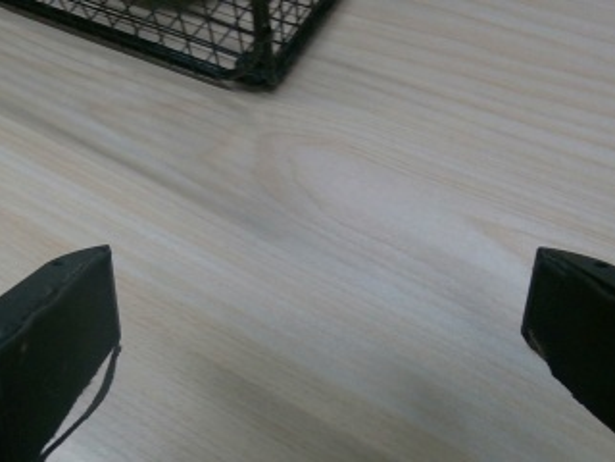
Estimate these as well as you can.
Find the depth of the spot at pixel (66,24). The camera is 19.0 cm from the spot at pixel (66,24).
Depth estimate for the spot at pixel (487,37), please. Close to 19.1 cm.
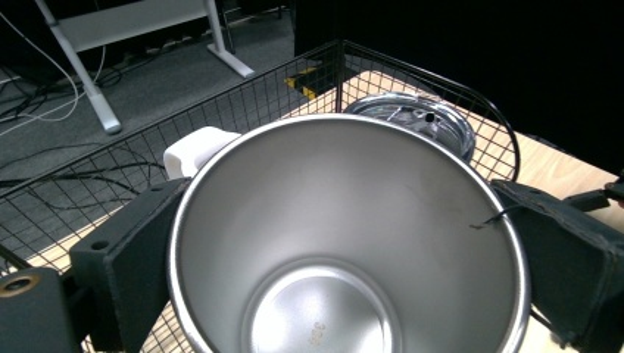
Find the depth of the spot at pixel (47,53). The camera is 151.1 cm from the spot at pixel (47,53).
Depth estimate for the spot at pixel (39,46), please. Close to 147.6 cm.
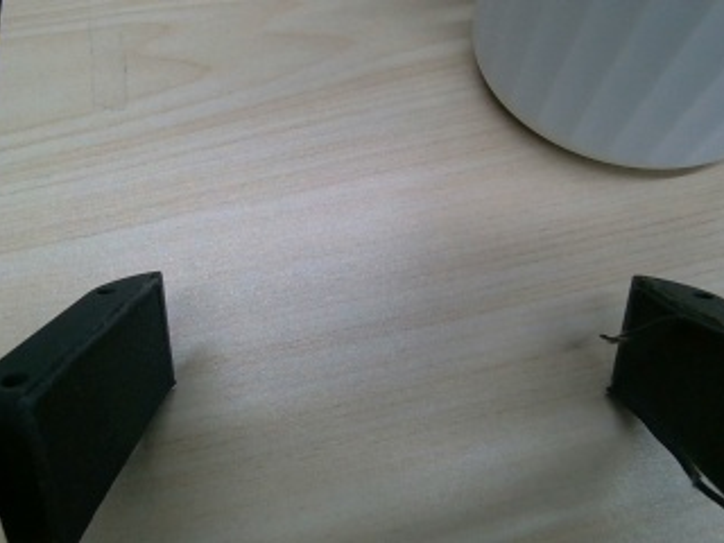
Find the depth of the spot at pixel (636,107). The camera is 11.0 cm from the spot at pixel (636,107).
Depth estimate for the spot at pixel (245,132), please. Close to 13.7 cm.
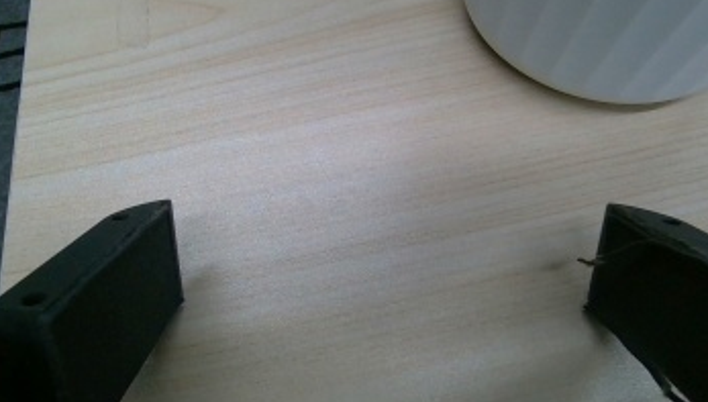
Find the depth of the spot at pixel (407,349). The camera is 9.9 cm from the spot at pixel (407,349).
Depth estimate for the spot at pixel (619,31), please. Close to 10.4 cm.
